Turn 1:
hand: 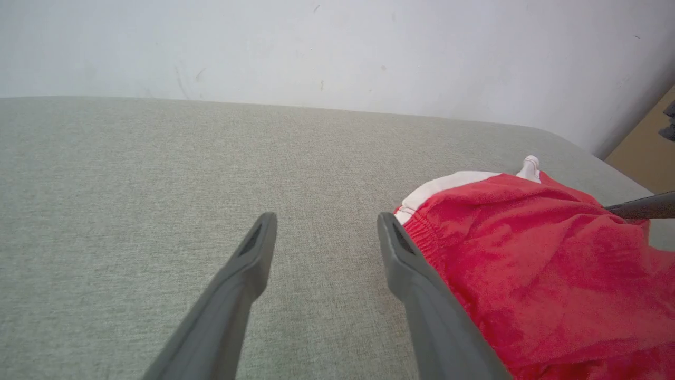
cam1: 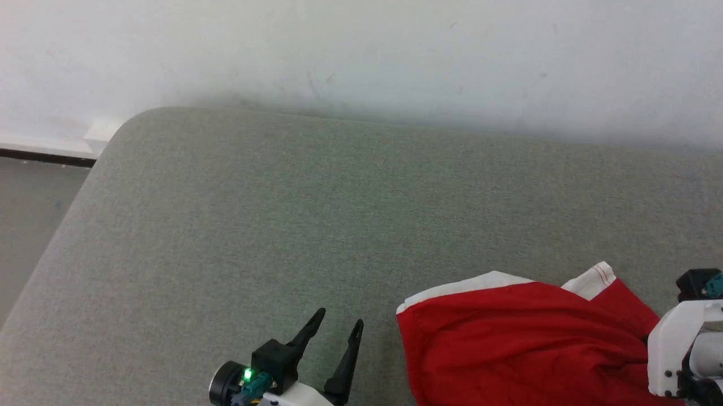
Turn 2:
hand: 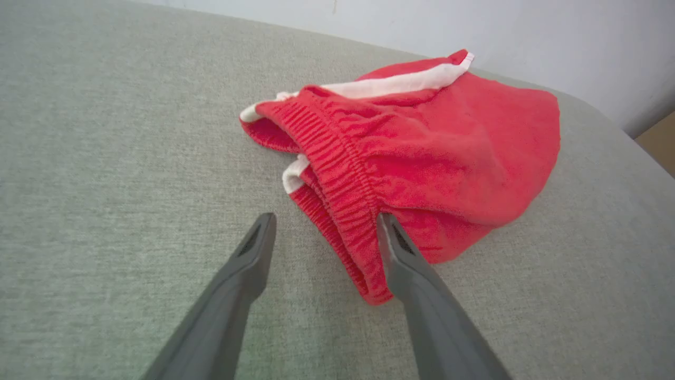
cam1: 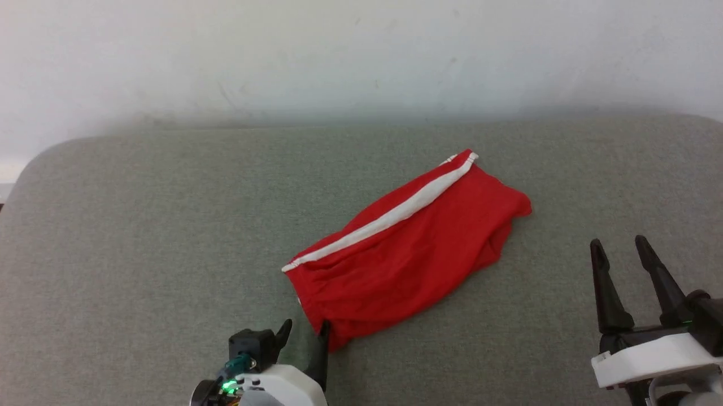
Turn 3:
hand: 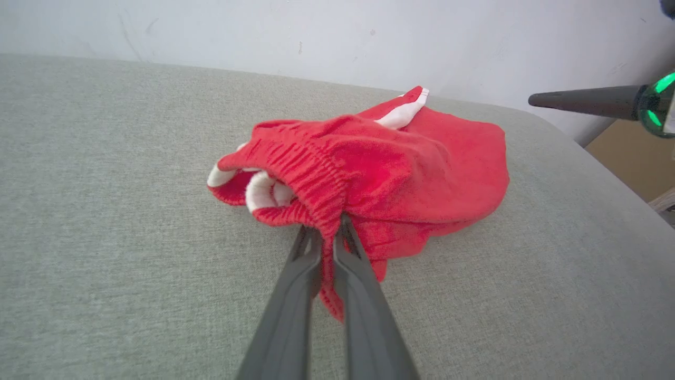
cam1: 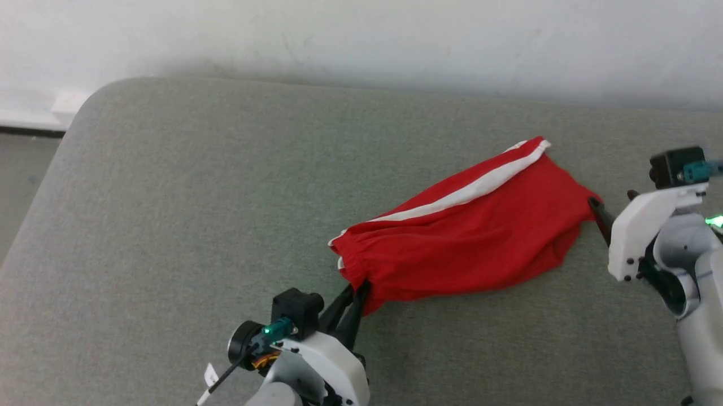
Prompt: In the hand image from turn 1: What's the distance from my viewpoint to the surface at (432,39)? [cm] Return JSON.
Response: {"estimate_cm": 51.3}

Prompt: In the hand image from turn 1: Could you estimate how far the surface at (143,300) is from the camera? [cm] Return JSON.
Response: {"estimate_cm": 13.6}

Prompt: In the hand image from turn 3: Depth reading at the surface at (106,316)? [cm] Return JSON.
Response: {"estimate_cm": 11.4}

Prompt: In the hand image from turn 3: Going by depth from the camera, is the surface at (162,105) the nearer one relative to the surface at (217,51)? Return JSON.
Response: {"estimate": true}

